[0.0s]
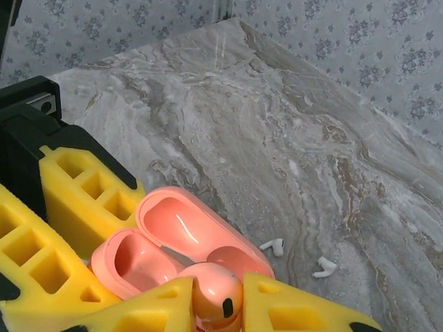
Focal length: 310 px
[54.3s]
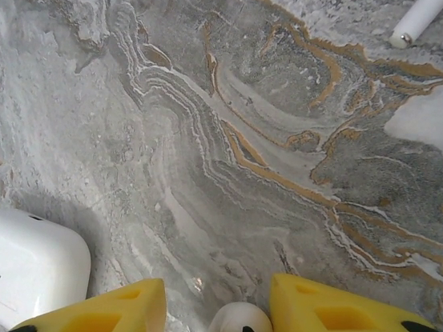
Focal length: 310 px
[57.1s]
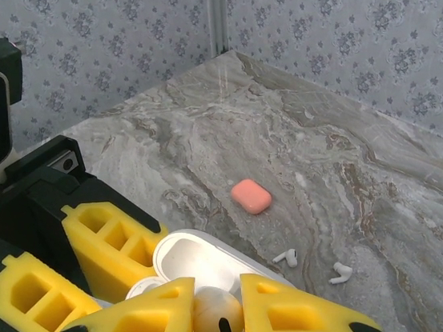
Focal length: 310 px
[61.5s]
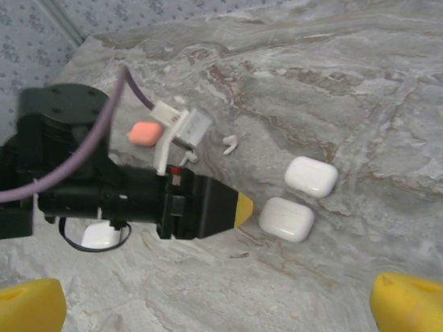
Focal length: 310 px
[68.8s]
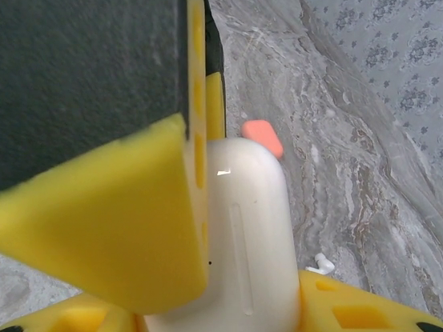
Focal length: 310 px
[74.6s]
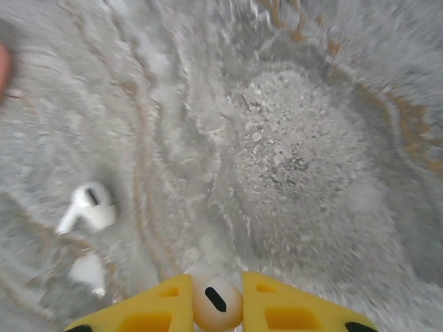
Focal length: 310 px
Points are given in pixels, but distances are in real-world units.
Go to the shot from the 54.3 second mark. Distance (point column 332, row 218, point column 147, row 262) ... 7cm
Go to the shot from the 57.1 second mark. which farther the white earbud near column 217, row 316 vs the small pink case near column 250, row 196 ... the small pink case
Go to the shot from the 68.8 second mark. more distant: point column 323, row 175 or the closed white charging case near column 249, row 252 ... point column 323, row 175
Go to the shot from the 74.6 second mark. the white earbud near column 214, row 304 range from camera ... 8cm
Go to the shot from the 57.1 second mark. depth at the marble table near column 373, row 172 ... 51cm
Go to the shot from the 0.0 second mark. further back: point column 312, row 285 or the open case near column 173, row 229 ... point column 312, row 285
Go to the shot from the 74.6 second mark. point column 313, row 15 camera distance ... 13cm
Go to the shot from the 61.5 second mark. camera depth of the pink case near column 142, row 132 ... 53cm
